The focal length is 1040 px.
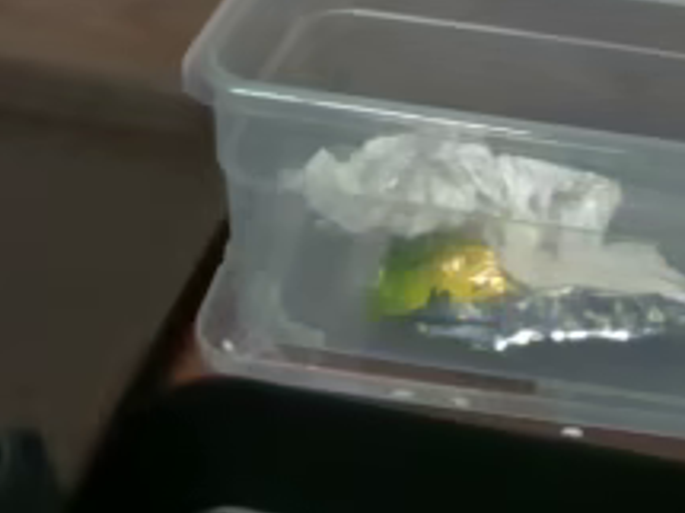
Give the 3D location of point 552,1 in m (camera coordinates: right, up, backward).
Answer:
(0.079, 0.095, -0.375)

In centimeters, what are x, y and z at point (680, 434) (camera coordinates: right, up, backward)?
(10.5, -5.6, -31.6)

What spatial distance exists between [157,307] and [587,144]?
15.8 cm

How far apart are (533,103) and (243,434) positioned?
0.177 m

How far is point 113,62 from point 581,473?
0.323 metres

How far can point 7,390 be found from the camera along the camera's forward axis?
0.337 metres

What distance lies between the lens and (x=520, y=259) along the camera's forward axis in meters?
0.320

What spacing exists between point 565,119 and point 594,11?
45 mm

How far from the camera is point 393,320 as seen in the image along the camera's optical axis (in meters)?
0.340

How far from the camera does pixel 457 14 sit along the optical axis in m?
0.380

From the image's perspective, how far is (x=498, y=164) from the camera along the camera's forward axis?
0.295 metres

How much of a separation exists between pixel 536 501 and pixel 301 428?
0.065m

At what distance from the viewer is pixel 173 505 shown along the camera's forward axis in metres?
0.291

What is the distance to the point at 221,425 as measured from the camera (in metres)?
0.287

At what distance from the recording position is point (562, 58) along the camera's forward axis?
1.257 ft

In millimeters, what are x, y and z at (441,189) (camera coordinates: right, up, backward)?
(30, 20, -306)

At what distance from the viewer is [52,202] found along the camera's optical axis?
16.20 inches

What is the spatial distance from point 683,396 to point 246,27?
17.9cm
